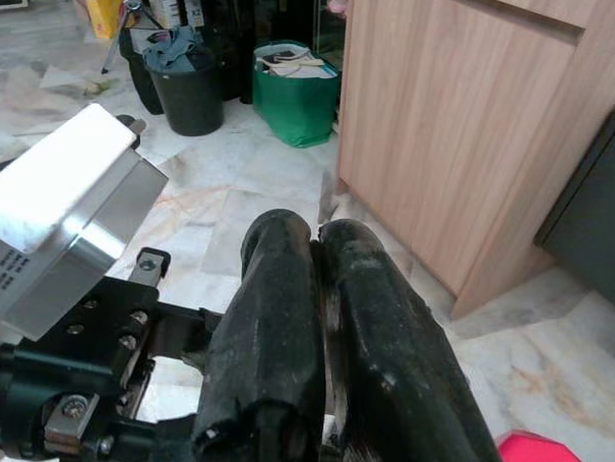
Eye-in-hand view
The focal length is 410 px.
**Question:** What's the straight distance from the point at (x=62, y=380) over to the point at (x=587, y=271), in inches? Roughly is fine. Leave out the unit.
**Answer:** 41

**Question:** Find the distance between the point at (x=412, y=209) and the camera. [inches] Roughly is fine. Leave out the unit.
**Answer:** 43

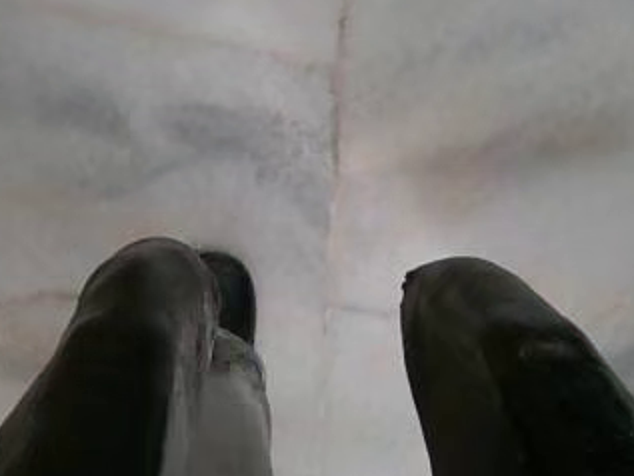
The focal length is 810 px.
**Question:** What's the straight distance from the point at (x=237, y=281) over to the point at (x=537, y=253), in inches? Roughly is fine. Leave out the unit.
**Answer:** 10

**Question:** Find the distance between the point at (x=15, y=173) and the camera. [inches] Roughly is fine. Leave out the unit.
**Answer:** 25

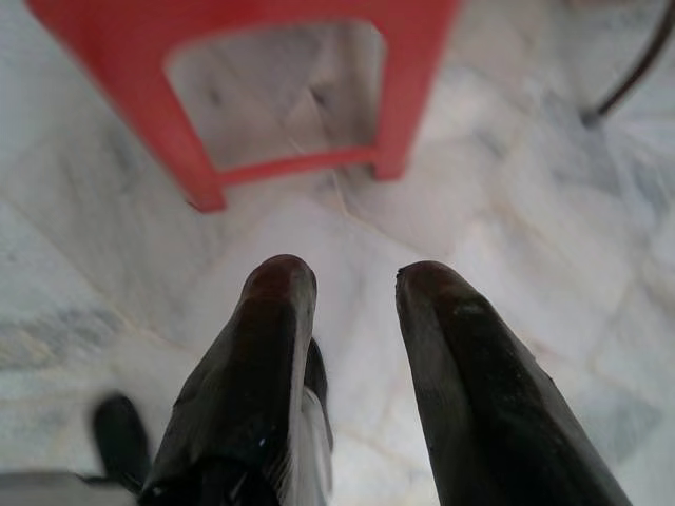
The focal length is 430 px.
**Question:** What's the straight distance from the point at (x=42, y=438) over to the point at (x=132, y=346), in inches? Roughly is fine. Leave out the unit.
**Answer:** 7

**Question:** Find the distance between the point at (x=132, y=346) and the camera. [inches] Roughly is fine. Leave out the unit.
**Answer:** 25

